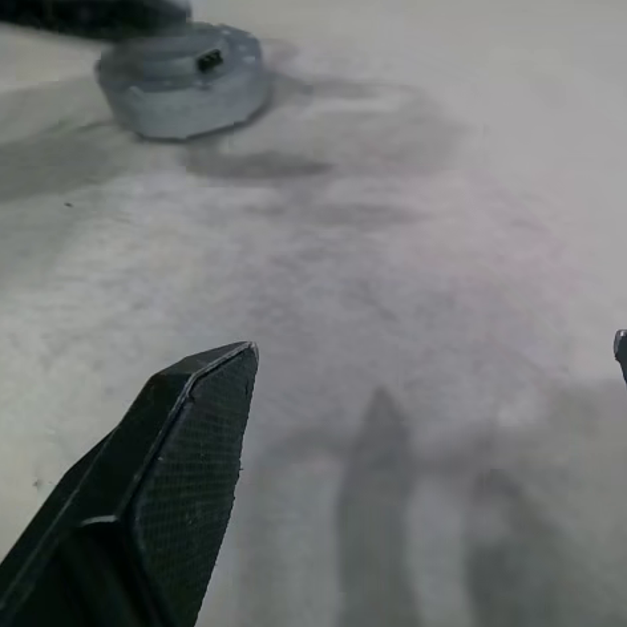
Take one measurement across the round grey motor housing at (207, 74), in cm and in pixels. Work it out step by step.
Real span ≈ 8.5 cm
Opposite edges: (107, 103), (262, 59)
Apparent span = sqrt((262 - 107)^2 + (103 - 59)^2) = 161 px
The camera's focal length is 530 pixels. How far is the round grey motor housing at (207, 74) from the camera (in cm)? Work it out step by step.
Distance from the camera = focal length * real span / apparent span = 530 * 8.5 / 161 = 28.0 cm
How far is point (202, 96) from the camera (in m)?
0.27
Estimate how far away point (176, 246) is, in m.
0.22
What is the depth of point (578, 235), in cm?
21.8
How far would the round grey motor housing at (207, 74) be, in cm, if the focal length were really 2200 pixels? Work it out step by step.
Distance from the camera = focal length * real span / apparent span = 2200 * 8.5 / 161 = 116.1 cm
